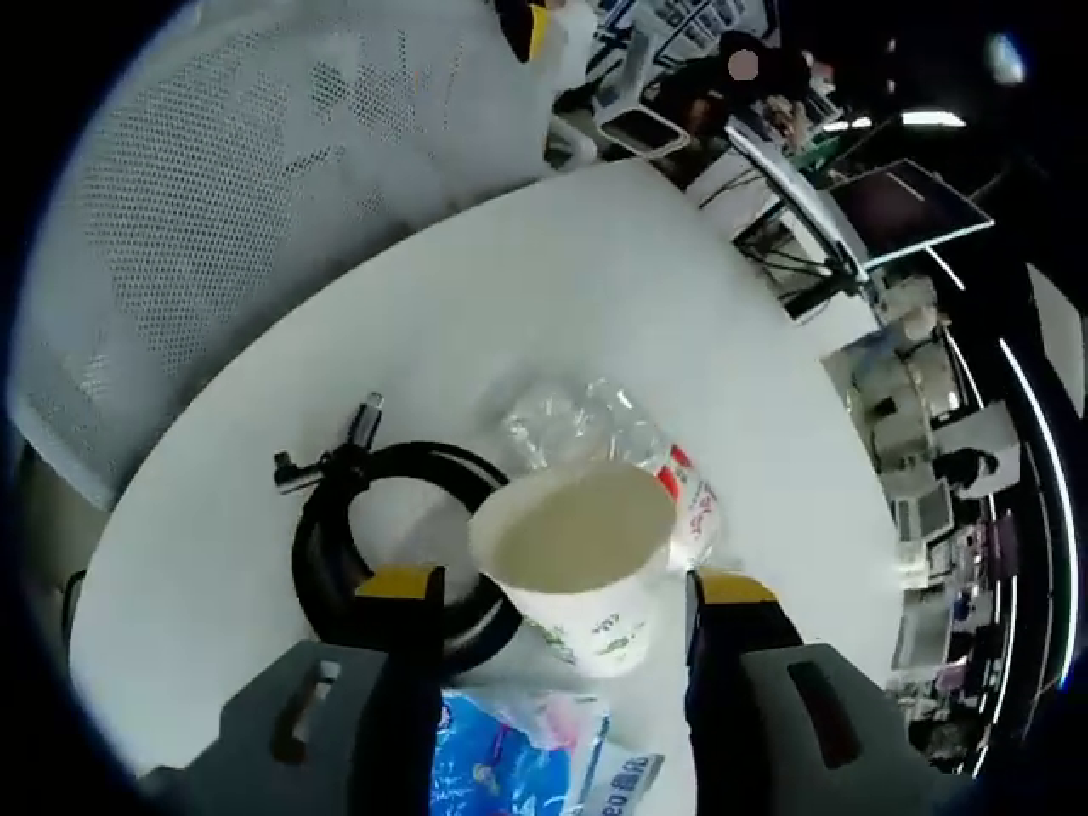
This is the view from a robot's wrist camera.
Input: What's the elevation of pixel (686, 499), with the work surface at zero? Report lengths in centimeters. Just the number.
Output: 5.6
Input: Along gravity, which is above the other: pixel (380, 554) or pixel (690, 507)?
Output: pixel (690, 507)
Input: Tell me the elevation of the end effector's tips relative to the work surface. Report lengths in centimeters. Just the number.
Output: 5.5
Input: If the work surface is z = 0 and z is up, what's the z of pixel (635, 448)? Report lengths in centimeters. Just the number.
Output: 5.0
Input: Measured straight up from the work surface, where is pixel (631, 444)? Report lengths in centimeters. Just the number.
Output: 4.8
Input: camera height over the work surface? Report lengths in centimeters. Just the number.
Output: 17.3
